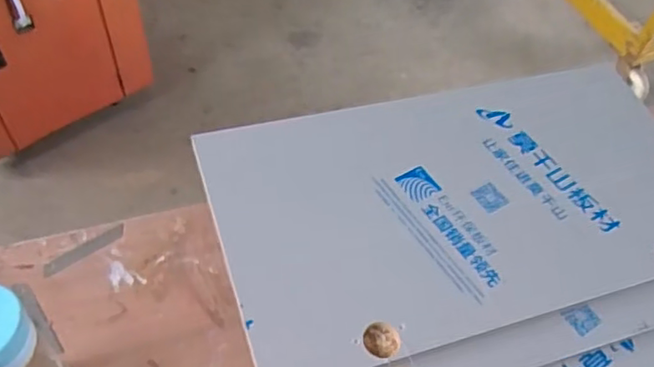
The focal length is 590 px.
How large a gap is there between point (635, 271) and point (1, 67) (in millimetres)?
1477

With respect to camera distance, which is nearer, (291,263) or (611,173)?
(291,263)

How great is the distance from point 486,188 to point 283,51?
147.8cm

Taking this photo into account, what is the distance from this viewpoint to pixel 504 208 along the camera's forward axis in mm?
664

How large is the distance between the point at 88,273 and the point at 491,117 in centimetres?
53.0

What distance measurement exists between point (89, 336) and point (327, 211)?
0.976 ft

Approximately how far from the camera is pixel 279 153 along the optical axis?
2.161ft

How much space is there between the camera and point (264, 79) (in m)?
1.95

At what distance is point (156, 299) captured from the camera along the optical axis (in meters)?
0.68

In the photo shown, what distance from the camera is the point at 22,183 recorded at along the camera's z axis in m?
1.71

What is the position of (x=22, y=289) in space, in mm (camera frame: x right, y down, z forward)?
(-346, 121, 666)

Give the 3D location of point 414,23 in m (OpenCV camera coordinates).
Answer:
(0.325, -0.588, 2.188)

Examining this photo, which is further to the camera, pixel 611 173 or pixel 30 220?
pixel 30 220

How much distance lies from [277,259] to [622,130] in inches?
18.61

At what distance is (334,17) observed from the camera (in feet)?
7.16

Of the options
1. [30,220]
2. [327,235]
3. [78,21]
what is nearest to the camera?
[327,235]

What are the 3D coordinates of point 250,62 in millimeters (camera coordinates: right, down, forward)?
(-253, -401, 1985)

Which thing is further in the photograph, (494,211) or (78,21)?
(78,21)

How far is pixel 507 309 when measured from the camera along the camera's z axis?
593 mm

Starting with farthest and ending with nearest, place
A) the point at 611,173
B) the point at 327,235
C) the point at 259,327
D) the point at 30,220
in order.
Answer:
1. the point at 30,220
2. the point at 611,173
3. the point at 327,235
4. the point at 259,327

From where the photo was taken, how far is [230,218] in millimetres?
612

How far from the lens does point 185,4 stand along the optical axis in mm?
2123

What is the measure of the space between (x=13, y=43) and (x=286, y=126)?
3.583ft
